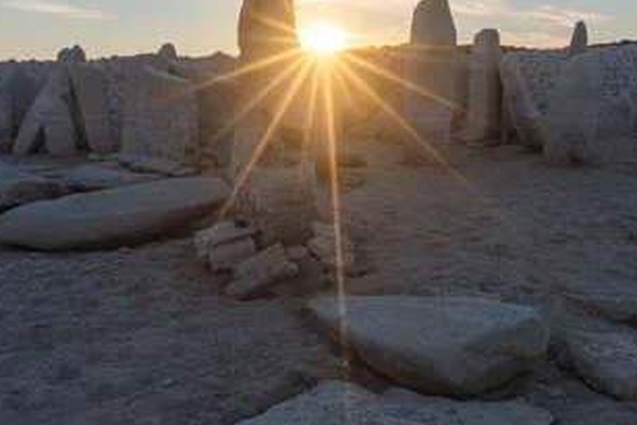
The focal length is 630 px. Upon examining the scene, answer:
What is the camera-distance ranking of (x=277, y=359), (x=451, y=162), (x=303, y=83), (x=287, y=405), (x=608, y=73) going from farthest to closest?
(x=608, y=73), (x=451, y=162), (x=303, y=83), (x=277, y=359), (x=287, y=405)

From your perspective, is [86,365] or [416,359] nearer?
[416,359]

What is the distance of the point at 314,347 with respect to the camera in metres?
3.26

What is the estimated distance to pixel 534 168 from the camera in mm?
8440

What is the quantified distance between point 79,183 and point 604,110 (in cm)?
974

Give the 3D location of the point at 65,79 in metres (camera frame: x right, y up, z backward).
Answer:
(-3.83, 1.97, -9.99)

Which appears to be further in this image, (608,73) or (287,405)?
(608,73)

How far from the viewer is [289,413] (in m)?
2.38

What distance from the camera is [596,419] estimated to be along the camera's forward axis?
8.45 ft

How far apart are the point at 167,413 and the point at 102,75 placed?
776 centimetres

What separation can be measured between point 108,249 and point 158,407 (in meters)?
2.58

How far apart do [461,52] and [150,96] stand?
5.57m

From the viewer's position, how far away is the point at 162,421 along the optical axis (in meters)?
2.63

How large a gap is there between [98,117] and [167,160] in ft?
6.49

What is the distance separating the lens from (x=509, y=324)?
284cm

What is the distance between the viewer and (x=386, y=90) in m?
11.9

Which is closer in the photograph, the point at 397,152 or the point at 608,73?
the point at 397,152

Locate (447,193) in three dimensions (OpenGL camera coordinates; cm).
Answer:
(143, 19, -701)

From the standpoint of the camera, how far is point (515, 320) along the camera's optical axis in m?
2.88

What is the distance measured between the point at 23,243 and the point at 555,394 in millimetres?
4117

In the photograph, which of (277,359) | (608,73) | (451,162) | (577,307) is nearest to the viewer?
(277,359)

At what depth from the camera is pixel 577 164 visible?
333 inches

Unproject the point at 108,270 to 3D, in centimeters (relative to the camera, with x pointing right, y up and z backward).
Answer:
(-150, -43, -456)
